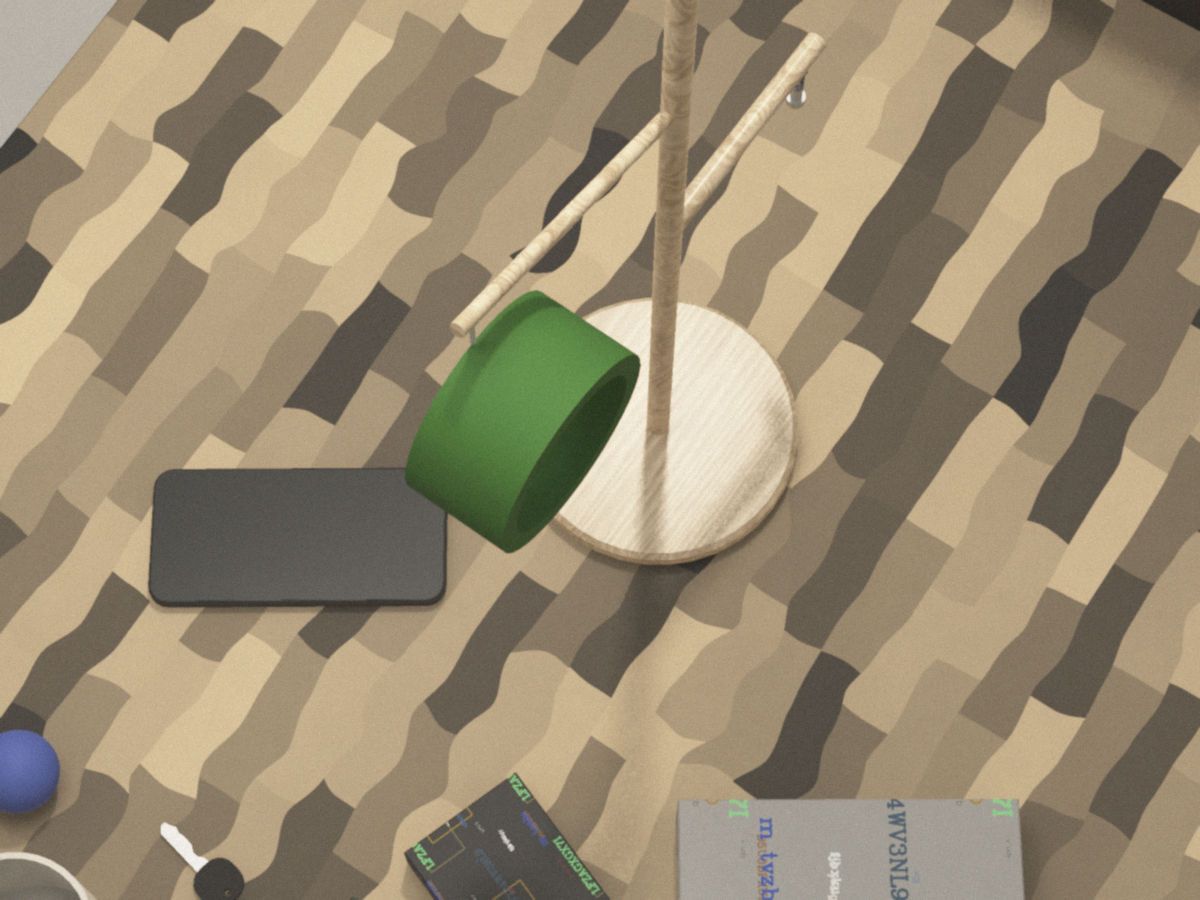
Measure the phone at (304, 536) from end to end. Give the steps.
True size ≈ 15.9 cm
Endpoints: (151, 538), (446, 536)
Apparent size = √((446 − 151)² + (538 − 536)²) = 295 px
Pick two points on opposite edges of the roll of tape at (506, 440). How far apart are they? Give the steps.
True size ≈ 9.4 cm
Endpoints: (455, 518), (586, 322)
Apparent size = √((586 − 455)² + (518 − 322)²) = 236 px
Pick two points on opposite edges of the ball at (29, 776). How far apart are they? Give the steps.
True size ≈ 4.0 cm
Endpoints: (29, 810), (30, 732)
Apparent size = √((30 − 29)² + (810 − 732)²) = 78 px
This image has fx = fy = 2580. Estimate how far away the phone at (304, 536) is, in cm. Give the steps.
Distance from the camera = focal length × true size ÷ apparent size = 2580 × 15.9 ÷ 295 = 139.1 cm
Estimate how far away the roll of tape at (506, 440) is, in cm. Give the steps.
Distance from the camera = focal length × true size ÷ apparent size = 2580 × 9.4 ÷ 236 = 102.8 cm
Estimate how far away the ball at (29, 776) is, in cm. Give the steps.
Distance from the camera = focal length × true size ÷ apparent size = 2580 × 4.0 ÷ 78 = 132.3 cm
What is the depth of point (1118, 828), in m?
1.343
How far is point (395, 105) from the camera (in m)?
1.488
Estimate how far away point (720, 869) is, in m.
1.298
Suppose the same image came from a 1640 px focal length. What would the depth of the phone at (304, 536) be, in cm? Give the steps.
Distance from the camera = focal length × true size ÷ apparent size = 1640 × 15.9 ÷ 295 = 88.4 cm
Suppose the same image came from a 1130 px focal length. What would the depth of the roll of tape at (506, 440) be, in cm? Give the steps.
Distance from the camera = focal length × true size ÷ apparent size = 1130 × 9.4 ÷ 236 = 45.0 cm
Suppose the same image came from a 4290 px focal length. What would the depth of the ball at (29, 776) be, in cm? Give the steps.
Distance from the camera = focal length × true size ÷ apparent size = 4290 × 4.0 ÷ 78 = 220.0 cm
